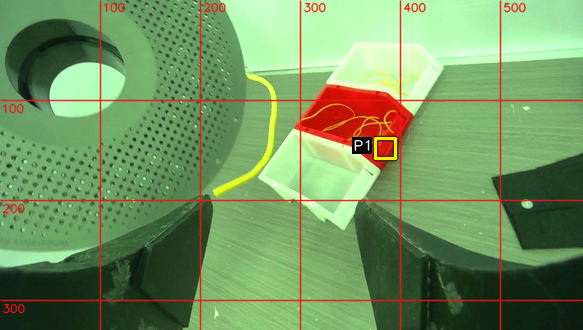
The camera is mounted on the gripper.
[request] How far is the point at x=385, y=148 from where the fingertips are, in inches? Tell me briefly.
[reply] Estimated at 15.7 inches.
